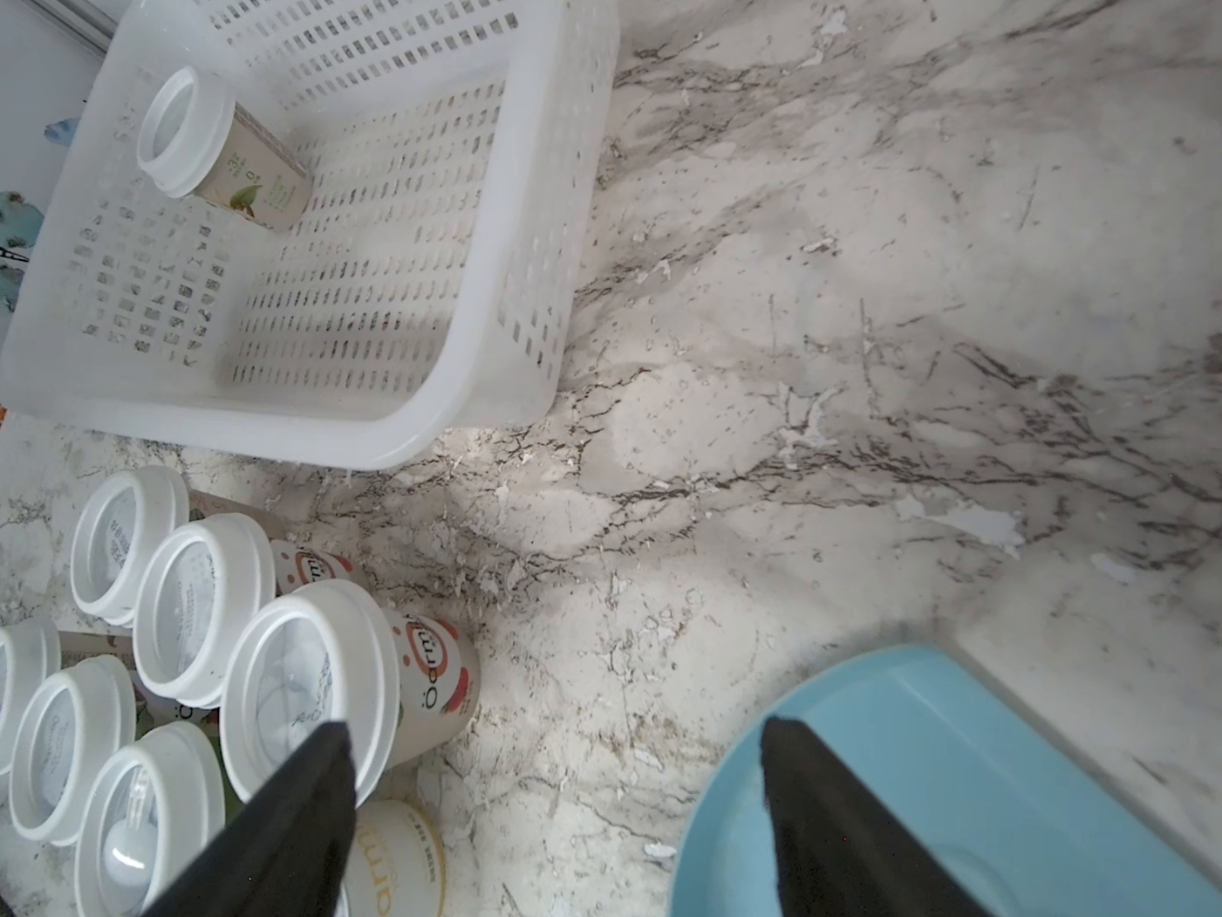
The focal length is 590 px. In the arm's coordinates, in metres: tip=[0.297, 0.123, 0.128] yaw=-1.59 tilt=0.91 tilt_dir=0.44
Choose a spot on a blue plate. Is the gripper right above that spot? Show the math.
Blue plate: pixel (1047, 851)
Going straight down, the gripper lands at: (728, 701)
Offset right in the image ≈ 0.079 m
Offset up in the image ≈ -0.028 m
Image right, in the arm's axes = (cos(yaw), sin(yaw)) = (cos(-1.59), sin(-1.59)) = (-0.019, -1.000)
Image up, in the arm's axes = (-sin(yaw), cos(yaw)) = (1.000, -0.019)
Move = offset right × image right + offset up × image up = 0.079 × (-0.019, -1.000) + (-0.028) × (1.000, -0.019) = (-0.030, -0.078) m
New position = tip + move = (0.297, 0.123) + (-0.030, -0.078) = (0.267, 0.045) m
Length of the move = √((-0.030)² + (-0.078)²) = 0.084 m
Lined up (within 0.02 m)? 0.084 ≥ 0.02, so no
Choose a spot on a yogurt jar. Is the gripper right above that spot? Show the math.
Yogurt jar: pixel (210, 153)
Going straight down, the gripper lands at: (728, 701)
Offset right in the image ≈ -0.244 m
Offset up in the image ≈ 0.257 m
Image right, in the arm's axes = (cos(yaw), sin(yaw)) = (cos(-1.59), sin(-1.59)) = (-0.019, -1.000)
Image up, in the arm's axes = (-sin(yaw), cos(yaw)) = (1.000, -0.019)
Move = offset right × image right + offset up × image up = -0.244 × (-0.019, -1.000) + 0.257 × (1.000, -0.019) = (0.262, 0.239) m
New position = tip + move = (0.297, 0.123) + (0.262, 0.239) = (0.559, 0.362) m
Length of the move = √(0.262² + 0.239²) = 0.355 m
Lined up (within 0.02 m)? 0.355 ≥ 0.02, so no
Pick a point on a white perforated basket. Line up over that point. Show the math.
White perforated basket: pixel (413, 36)
Going straight down, the gripper lands at: (728, 701)
Offset right in the image ≈ -0.139 m
Offset up in the image ≈ 0.321 m
Image right, in the arm's axes = (cos(yaw), sin(yaw)) = (cos(-1.59), sin(-1.59)) = (-0.019, -1.000)
Image up, in the arm's axes = (-sin(yaw), cos(yaw)) = (1.000, -0.019)
Move = offset right × image right + offset up × image up = -0.139 × (-0.019, -1.000) + 0.321 × (1.000, -0.019) = (0.324, 0.133) m
New position = tip + move = (0.297, 0.123) + (0.324, 0.133) = (0.621, 0.256) m
Length of the move = √(0.324² + 0.133²) = 0.350 m
Lined up to begin with (within 0.02 m)? 0.350 ≥ 0.02, so no
